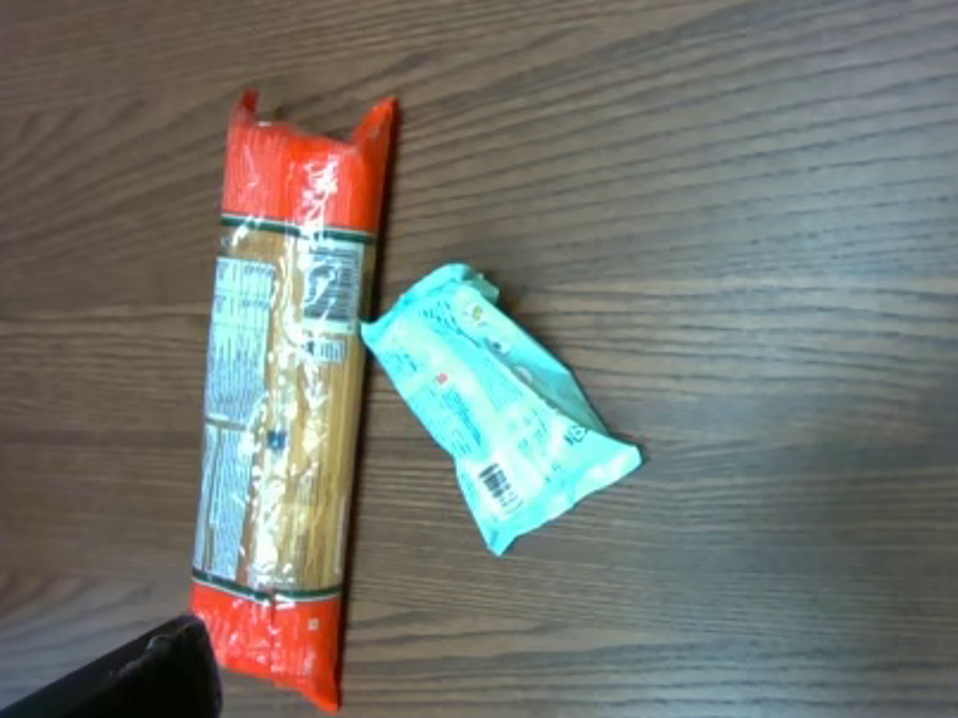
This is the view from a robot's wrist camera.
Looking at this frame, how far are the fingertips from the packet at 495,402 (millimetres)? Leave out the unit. 262
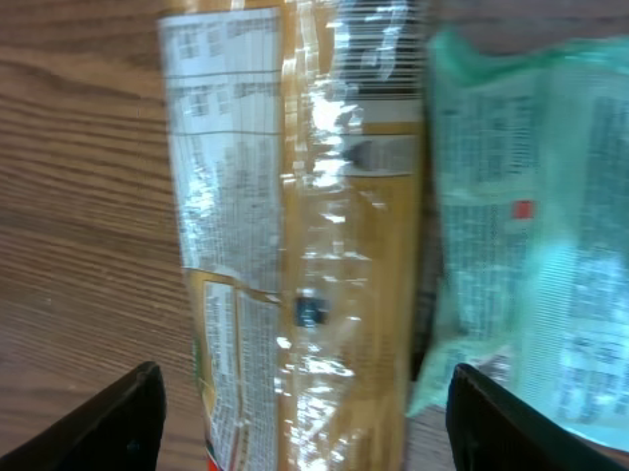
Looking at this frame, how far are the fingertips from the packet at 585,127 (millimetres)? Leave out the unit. 102
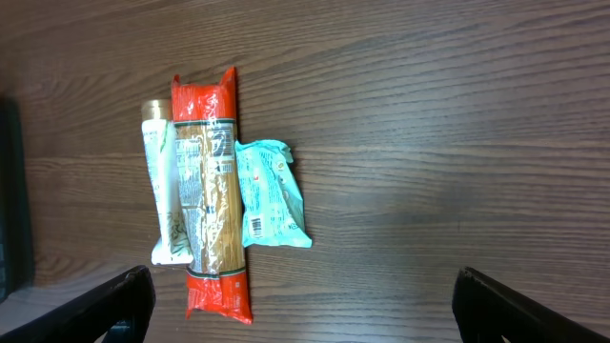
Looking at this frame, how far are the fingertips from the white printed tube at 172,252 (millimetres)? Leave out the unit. 325
